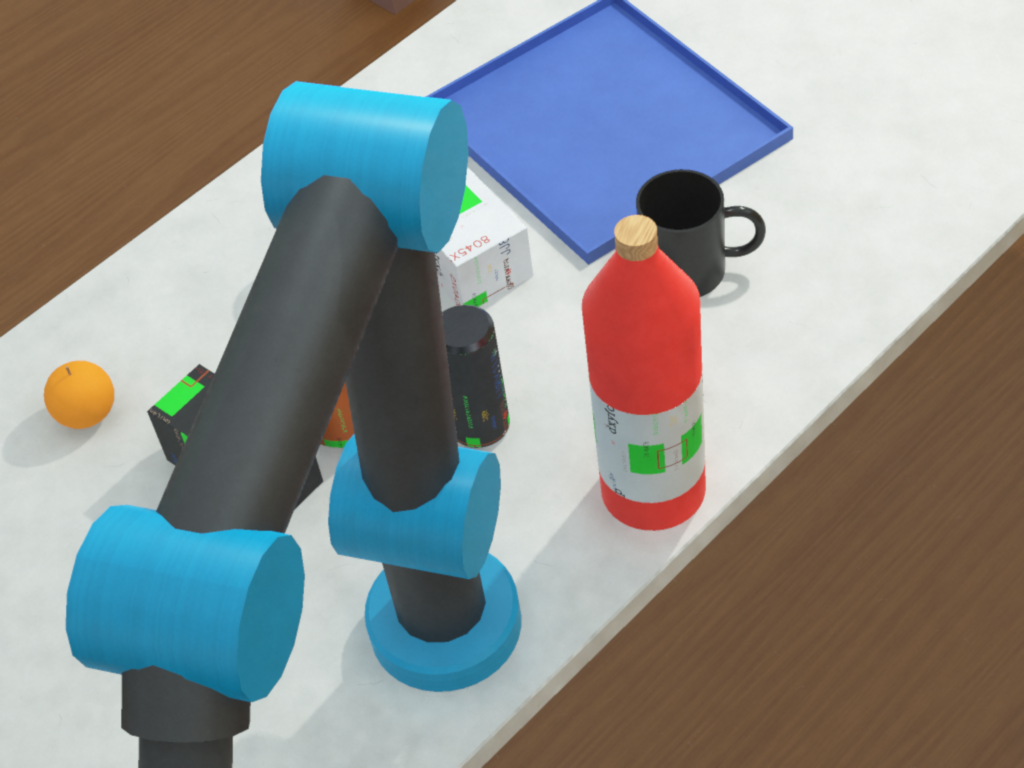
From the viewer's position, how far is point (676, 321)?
1.325 meters

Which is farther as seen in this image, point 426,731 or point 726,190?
point 726,190

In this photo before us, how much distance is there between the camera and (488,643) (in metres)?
1.413

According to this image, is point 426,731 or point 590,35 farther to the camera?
point 590,35

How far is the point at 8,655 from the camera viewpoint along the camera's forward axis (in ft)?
4.894

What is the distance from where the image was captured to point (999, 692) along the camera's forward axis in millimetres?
2394

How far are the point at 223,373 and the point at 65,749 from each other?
0.519 meters

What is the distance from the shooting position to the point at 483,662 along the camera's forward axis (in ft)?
4.627

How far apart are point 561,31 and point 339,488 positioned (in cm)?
76.7

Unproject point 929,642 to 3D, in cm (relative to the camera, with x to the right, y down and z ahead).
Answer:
(56.0, 34.6, 245.1)

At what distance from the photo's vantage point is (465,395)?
1517mm

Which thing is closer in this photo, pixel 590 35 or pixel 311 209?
pixel 311 209

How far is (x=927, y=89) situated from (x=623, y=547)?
0.611 meters

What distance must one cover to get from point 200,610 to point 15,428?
2.418 ft

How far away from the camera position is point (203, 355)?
5.500 feet

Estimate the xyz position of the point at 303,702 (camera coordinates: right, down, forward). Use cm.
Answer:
(-16.4, 25.0, 143.6)

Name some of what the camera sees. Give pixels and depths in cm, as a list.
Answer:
- tray [605, 120]: 181.5 cm
- bottle [646, 382]: 135.5 cm

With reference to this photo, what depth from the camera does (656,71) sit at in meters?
1.853
